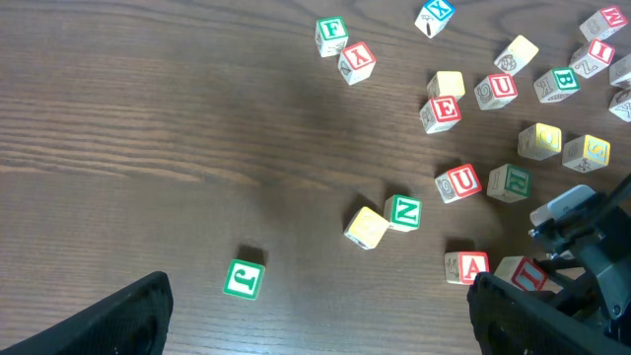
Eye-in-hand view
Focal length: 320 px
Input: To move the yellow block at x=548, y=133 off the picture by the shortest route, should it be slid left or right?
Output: Right.
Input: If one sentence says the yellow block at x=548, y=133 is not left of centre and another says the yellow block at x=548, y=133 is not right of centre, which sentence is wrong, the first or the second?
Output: The second.
